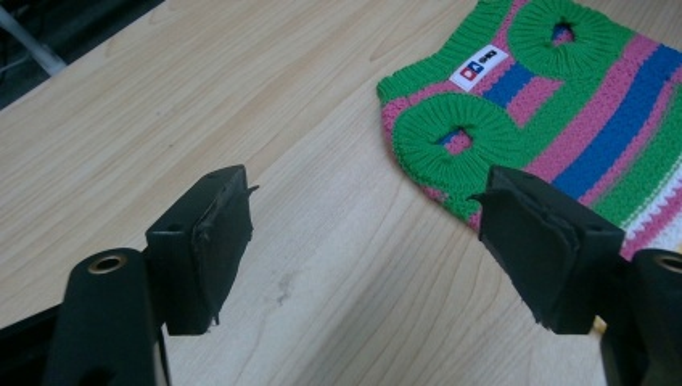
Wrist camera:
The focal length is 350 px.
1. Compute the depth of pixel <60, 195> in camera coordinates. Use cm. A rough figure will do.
21
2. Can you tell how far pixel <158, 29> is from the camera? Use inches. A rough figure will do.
11
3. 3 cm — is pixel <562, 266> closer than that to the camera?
No.
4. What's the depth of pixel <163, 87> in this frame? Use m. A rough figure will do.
0.24
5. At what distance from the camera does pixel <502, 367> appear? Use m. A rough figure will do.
0.14
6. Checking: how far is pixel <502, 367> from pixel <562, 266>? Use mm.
91
